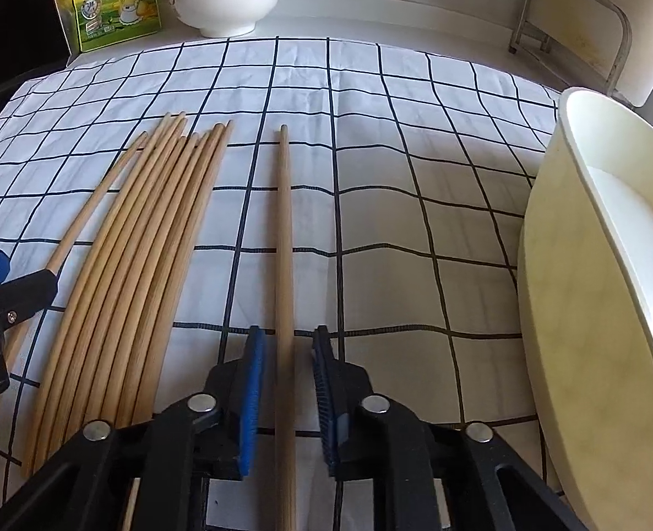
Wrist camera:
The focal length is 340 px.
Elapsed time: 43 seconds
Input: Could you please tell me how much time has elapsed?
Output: The elapsed time is 43 seconds.
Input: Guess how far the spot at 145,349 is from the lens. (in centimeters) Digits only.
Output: 12
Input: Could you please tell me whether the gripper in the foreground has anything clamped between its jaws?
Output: No, its jaws are open on either side of a single wooden stick, and they don't appear to be clamping it.
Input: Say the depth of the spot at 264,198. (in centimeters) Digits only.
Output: 17
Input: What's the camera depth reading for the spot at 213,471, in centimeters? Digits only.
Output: 6
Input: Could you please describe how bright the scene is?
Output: Fairly bright and evenly lit.
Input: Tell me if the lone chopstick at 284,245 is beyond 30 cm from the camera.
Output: no
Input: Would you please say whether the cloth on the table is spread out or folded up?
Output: The cloth is spread out over the table.
